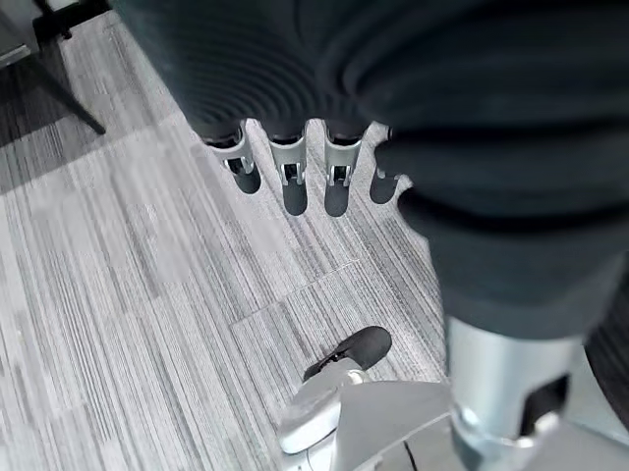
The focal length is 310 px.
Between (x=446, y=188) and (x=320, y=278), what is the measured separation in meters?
0.582

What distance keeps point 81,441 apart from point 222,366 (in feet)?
0.946

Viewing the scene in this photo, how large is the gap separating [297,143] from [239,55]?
6.8 centimetres

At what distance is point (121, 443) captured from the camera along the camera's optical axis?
0.568 meters

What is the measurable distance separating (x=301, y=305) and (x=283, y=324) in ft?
0.166

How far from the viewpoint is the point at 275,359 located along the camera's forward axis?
23.52 inches

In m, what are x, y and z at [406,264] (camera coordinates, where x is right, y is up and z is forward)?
(0.176, -0.021, 0.637)

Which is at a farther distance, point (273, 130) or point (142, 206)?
point (142, 206)

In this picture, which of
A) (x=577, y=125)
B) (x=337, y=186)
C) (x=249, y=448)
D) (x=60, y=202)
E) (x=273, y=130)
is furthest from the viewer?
(x=60, y=202)

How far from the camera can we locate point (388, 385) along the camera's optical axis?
0.209m

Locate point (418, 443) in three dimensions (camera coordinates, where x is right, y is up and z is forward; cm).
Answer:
(4.6, -9.0, 14.8)

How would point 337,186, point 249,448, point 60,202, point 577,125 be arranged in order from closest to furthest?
1. point 577,125
2. point 337,186
3. point 249,448
4. point 60,202

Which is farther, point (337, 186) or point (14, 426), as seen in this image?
point (14, 426)

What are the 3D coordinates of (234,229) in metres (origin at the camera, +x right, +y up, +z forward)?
(-0.188, 0.055, 0.665)

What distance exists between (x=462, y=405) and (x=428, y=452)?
0.081 metres

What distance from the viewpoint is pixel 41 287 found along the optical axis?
25.28 inches

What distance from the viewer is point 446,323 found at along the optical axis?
0.073m

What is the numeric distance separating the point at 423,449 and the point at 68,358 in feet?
2.370

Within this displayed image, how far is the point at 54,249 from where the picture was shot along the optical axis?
2.172 feet

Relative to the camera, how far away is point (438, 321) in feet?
1.991

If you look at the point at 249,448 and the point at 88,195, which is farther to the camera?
the point at 88,195

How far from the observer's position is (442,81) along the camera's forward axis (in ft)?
0.159

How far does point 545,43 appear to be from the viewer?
40 mm
